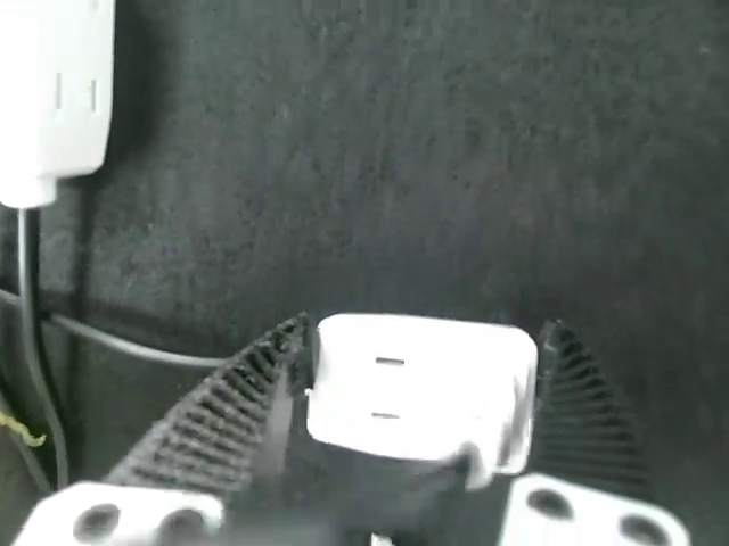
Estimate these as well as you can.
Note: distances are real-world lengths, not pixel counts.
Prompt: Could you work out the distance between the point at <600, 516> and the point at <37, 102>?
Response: 13 centimeters

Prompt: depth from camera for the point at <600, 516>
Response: 7 centimeters

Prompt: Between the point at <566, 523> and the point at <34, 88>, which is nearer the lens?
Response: the point at <566, 523>

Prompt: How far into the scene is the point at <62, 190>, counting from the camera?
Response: 13 centimeters

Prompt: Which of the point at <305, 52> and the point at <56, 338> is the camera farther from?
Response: the point at <56, 338>

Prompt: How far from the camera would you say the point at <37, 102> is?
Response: 11 centimeters

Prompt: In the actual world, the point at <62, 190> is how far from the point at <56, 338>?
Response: 4 centimeters

